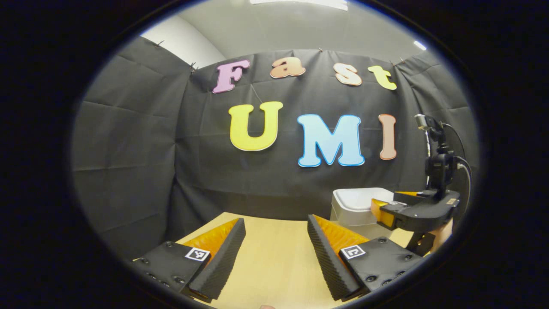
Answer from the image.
Comparing how far the bench at [274, 257] and the spot at pixel [291, 187] are from the camera, the farther is the spot at pixel [291, 187].
The photo places the spot at pixel [294, 74] at a depth of 49.1 cm.
The spot at pixel [384, 104] is at a depth of 39.8 cm.
The distance from the camera to the spot at pixel [278, 175] comes out to 51.0 cm.
